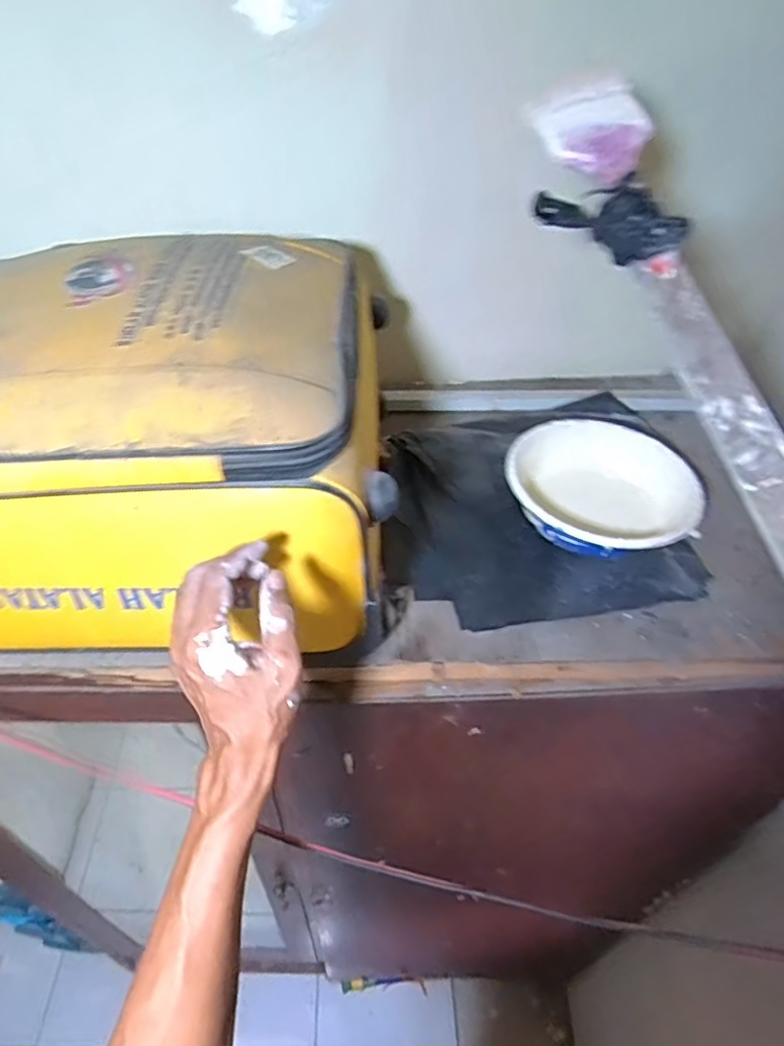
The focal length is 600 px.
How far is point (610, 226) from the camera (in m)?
0.42
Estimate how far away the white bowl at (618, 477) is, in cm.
69.3
